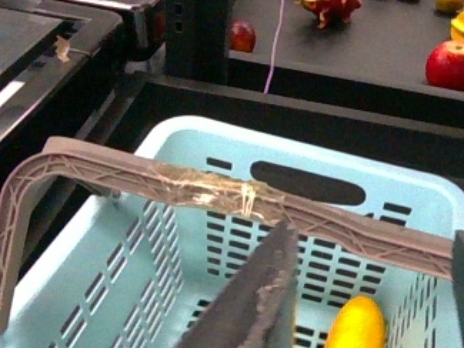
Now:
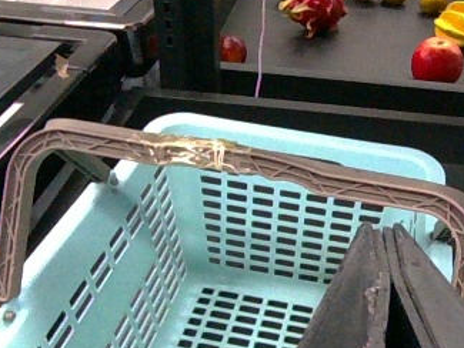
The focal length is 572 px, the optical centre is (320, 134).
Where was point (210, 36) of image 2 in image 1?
[222, 24]
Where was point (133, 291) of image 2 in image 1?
[128, 310]
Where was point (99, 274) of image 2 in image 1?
[93, 296]
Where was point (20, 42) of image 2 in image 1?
[19, 16]
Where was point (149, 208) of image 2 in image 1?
[150, 220]
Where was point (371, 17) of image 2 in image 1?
[385, 11]
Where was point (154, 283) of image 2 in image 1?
[150, 297]
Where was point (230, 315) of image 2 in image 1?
hidden
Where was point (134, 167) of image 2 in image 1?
hidden
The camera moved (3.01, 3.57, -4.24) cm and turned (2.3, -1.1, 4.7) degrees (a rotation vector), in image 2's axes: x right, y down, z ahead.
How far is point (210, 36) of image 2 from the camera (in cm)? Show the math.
Match in image 1: (222, 24)
Lens distortion: small
With the camera's turn undone = (222, 24) rotated by (-2.3, 1.1, -4.7) degrees = (226, 56)
Parallax in y = 56 - 36 = 20 px
Pixels from centre = 56 - 134 = -78 px
Depth = (focal length × move down - pixels from centre × move ahead) / parallax = (572 × 3.57 - (-78) × (-4.24)) / 20 = (2042.04 - 330.72) / 20 = 1711.32 / 20 = 85.6 cm
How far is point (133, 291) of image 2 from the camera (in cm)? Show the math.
Match in image 1: (128, 310)
Lens distortion: small
With the camera's turn undone = (128, 310) rotated by (-2.3, 1.1, -4.7) degrees = (154, 349)
Parallax in y = 349 - 291 = 58 px
Pixels from centre = 349 - 134 = 215 px
Depth = (focal length × move down - pixels from centre × move ahead) / parallax = (572 × 3.57 - 215 × (-4.24)) / 58 = (2042.04 - (-911.6)) / 58 = 2953.64 / 58 = 50.9 cm
